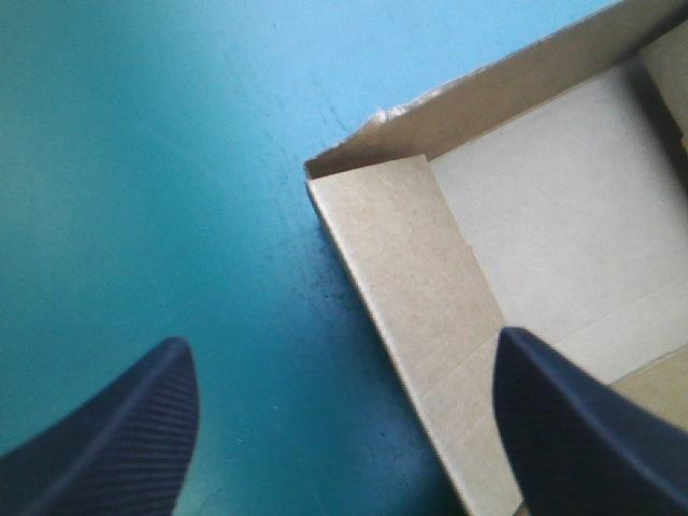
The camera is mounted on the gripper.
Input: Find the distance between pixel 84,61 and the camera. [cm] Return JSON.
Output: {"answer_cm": 35.9}
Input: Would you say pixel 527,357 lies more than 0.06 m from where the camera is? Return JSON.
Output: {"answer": true}
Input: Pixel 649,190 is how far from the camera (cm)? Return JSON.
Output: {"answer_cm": 32.9}
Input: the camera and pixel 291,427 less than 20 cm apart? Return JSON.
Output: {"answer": false}
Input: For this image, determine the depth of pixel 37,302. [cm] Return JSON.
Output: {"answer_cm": 33.6}
